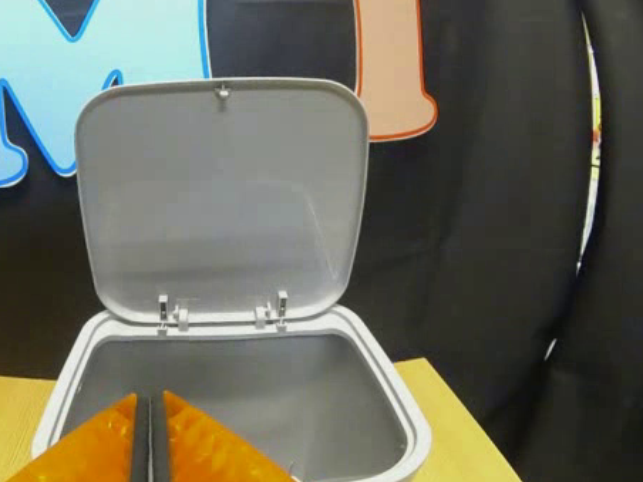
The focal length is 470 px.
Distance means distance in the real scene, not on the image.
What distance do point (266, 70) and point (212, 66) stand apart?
0.195 feet

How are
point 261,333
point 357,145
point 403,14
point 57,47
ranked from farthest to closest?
point 403,14, point 57,47, point 261,333, point 357,145

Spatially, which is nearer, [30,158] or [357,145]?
[357,145]

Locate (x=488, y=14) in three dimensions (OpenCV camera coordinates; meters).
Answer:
(0.268, -0.329, 0.531)

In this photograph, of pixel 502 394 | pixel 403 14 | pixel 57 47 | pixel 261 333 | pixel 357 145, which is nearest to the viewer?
pixel 357 145

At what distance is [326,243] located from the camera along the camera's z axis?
32.0 cm

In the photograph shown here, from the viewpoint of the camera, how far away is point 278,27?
0.446 metres

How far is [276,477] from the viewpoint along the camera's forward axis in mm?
98

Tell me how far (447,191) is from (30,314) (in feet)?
1.904

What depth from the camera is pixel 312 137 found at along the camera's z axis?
0.278 m

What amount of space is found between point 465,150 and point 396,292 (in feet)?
0.774

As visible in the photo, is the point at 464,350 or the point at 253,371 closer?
the point at 253,371

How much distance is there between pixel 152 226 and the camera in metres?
0.280

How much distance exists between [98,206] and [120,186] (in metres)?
0.022

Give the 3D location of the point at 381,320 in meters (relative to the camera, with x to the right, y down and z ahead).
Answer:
(0.093, 0.127, 0.646)

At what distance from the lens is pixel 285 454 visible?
1.325 feet

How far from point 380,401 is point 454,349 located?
1.543ft

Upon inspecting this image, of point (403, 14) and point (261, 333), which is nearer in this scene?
point (261, 333)

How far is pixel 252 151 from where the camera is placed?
0.273 meters

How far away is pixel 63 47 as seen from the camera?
374mm

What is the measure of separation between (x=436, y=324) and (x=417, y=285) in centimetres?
9.1

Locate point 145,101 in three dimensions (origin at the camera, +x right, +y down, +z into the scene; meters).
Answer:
(-0.098, -0.092, 0.236)

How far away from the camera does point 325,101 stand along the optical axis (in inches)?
10.55
